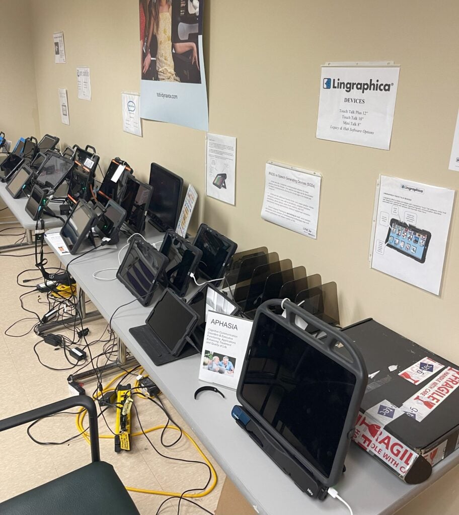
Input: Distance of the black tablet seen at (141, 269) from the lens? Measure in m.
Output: 2.362m
